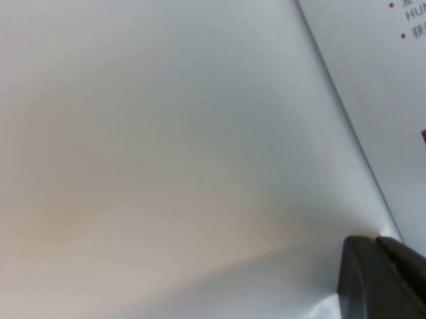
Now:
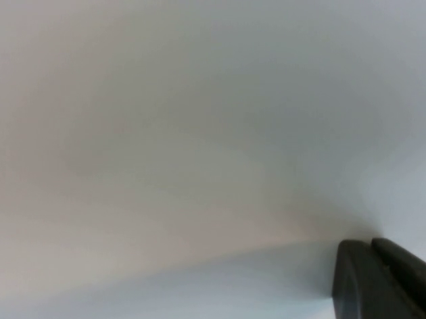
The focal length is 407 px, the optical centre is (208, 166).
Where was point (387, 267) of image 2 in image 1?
on the gripper
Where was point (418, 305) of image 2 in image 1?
on the gripper
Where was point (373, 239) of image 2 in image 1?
on the gripper
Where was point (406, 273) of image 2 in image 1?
on the gripper
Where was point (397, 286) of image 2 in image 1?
on the gripper
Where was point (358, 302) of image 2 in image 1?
on the gripper
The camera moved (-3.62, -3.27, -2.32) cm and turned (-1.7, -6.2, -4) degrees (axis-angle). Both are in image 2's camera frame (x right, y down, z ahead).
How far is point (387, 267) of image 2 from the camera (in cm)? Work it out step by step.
Same point in image 1: it moves with the camera, so can't triangulate
Depth ≈ 9.4 cm
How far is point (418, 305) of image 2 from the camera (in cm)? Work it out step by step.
Same point in image 1: it moves with the camera, so can't triangulate
Depth ≈ 8.2 cm
